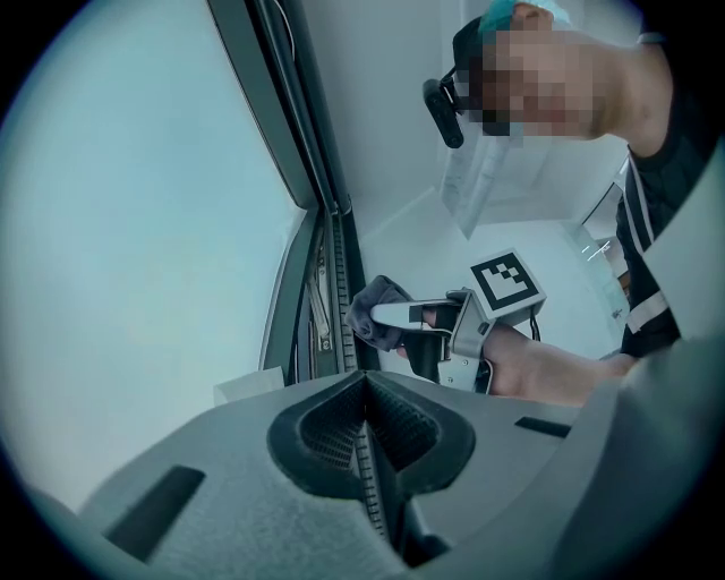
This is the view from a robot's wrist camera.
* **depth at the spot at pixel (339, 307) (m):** 0.273
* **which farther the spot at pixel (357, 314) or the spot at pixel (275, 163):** spot at pixel (275, 163)
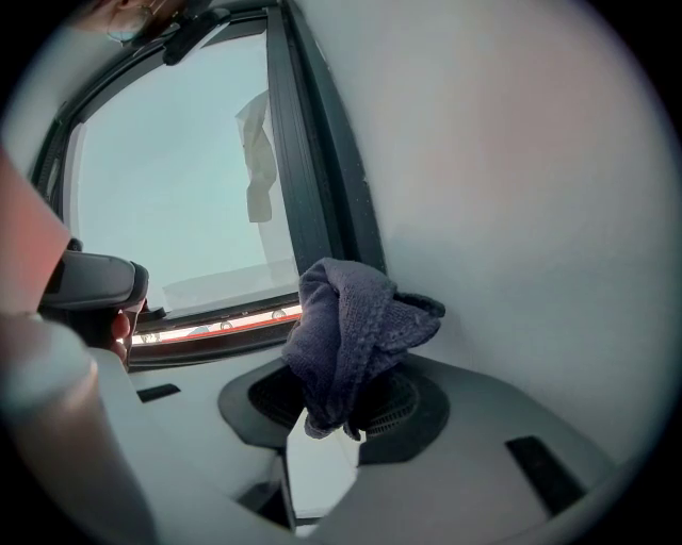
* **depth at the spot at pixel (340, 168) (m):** 0.109
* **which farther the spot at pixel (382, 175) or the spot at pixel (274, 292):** spot at pixel (274, 292)
